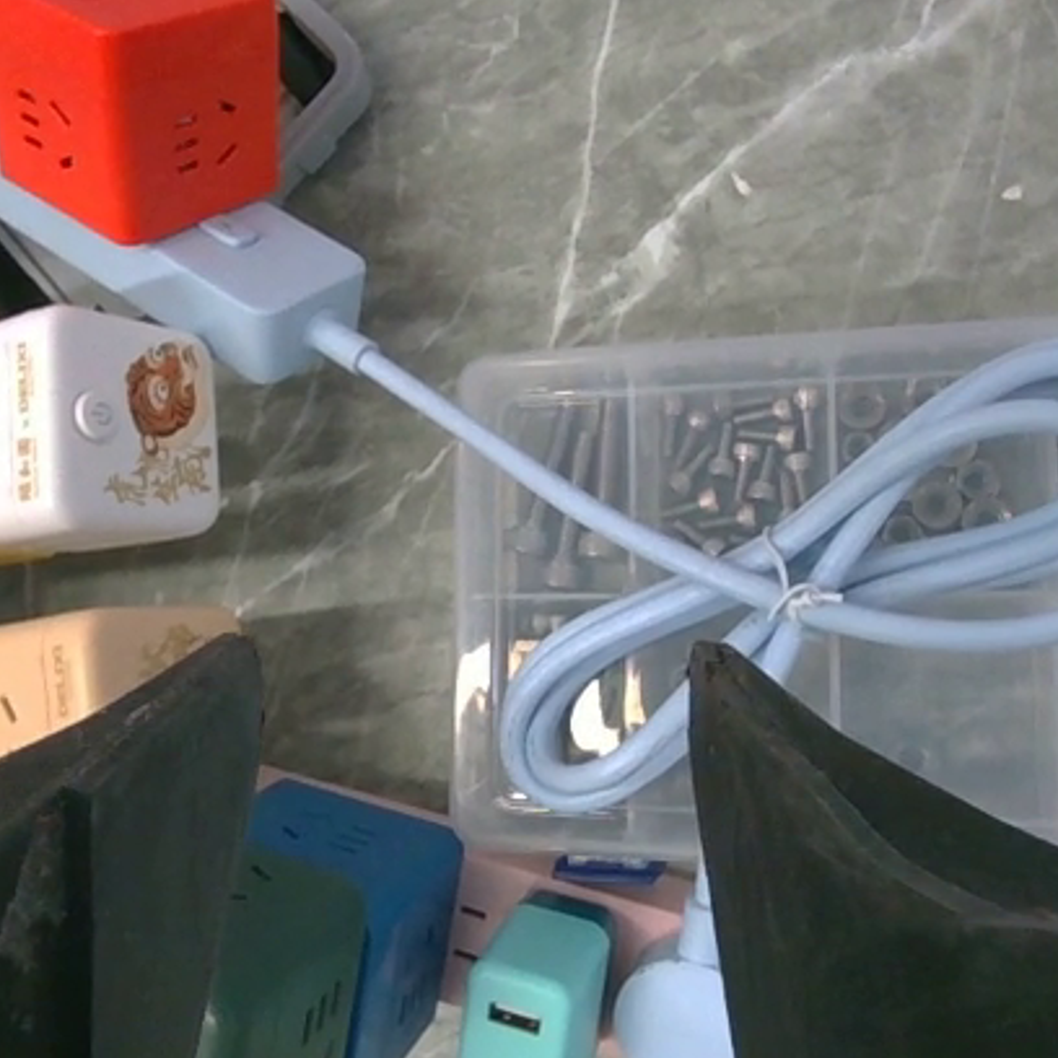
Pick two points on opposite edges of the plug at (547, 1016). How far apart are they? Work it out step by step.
True span ~ 3.1 cm
Edge pixels: (467, 1000), (594, 1026)
Span in the image = sqrt((594 - 467)**2 + (1026 - 1000)**2) = 130 px
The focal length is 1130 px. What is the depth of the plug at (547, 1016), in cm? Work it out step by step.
Depth = focal length * true span / span in the image = 1130 * 3.1 / 130 = 26.9 cm
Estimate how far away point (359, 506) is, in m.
0.366
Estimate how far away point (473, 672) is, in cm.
33.4
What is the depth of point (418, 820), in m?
0.296
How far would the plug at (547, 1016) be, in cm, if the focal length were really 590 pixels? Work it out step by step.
Depth = focal length * true span / span in the image = 590 * 3.1 / 130 = 14.1 cm
